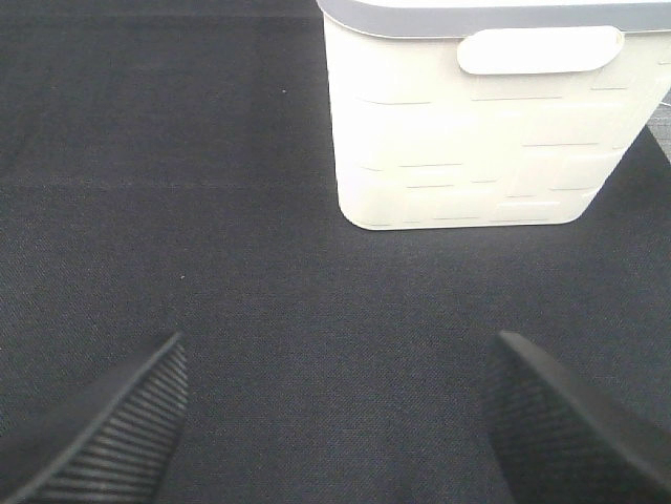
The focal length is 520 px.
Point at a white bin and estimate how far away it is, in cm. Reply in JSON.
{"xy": [488, 117], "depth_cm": 32.0}
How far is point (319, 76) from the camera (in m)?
0.551
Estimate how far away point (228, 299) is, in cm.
38.6
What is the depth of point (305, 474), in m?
0.312
